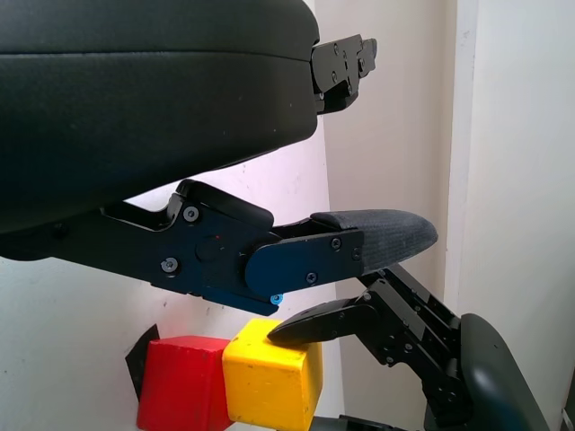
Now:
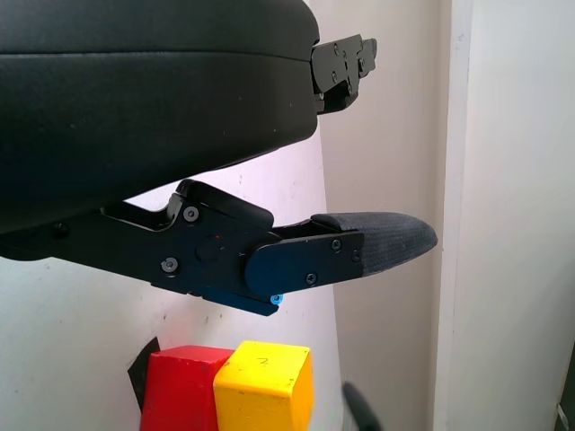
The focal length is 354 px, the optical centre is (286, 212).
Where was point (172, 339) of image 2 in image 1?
[171, 329]
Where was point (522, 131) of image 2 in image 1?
[527, 132]
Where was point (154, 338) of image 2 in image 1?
[154, 326]
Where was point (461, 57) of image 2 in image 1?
[466, 54]
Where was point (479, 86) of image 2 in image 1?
[483, 86]
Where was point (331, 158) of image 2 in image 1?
[334, 156]
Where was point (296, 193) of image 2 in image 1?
[299, 189]
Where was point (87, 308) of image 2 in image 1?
[85, 289]
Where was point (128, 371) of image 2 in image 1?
[126, 358]
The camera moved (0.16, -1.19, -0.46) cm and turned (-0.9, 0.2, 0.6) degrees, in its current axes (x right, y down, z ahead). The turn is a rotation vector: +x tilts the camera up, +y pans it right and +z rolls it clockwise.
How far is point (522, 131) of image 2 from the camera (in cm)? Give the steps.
Same point in image 1: (527, 132)
Lens distortion: small
Corrected for the turn = (527, 132) rotated by (0.9, -0.2, -0.6) degrees = (525, 124)
Shift in y = 124 - 131 = -7 px, too small to triangulate
Depth by eye: about 61.8 cm
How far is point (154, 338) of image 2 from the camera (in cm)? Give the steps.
Same point in image 1: (154, 326)
Lens distortion: small
Corrected for the turn = (154, 326) rotated by (0.9, -0.2, -0.6) degrees = (154, 321)
Shift in y = 321 - 338 = -17 px
Pixels from centre = 321 - 212 = 109 px
Depth = (focal length * move down - pixels from centre * move ahead) / shift = (354 * (-1.19) - 109 * (-0.46)) / (-17) = (-421.26 - (-50.14)) / (-17) = -371.12 / (-17) = 21.8 cm
